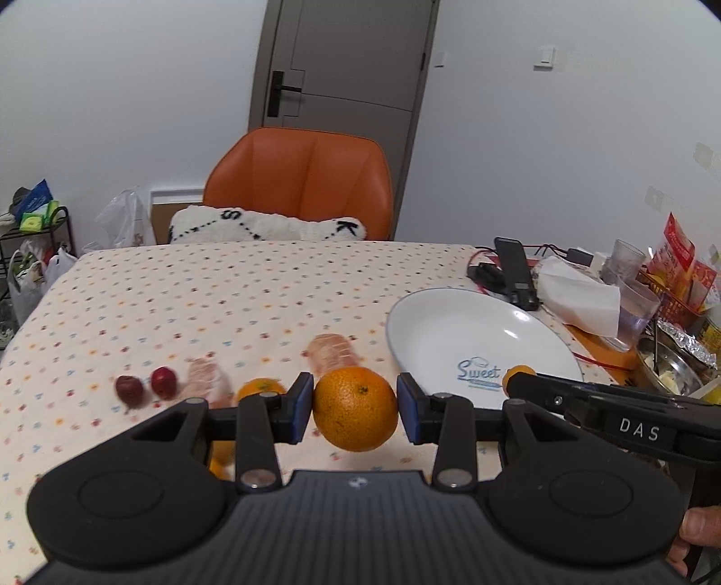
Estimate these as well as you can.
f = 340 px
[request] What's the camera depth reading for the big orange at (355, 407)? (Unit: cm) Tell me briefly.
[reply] The camera is 13.2 centimetres from the big orange at (355, 407).
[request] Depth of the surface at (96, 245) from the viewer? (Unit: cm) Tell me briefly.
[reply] It's 127.2 centimetres away.
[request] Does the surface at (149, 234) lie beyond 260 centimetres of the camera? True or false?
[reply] false
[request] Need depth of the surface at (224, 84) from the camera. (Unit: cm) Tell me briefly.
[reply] Roughly 123.0 centimetres.
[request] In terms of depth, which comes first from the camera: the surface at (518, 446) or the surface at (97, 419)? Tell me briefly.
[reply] The surface at (518, 446), it seems.
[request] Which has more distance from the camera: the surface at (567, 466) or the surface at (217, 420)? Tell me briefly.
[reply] The farther one is the surface at (217, 420).
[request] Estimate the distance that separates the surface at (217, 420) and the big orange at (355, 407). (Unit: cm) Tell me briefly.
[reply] It's about 5.8 centimetres.
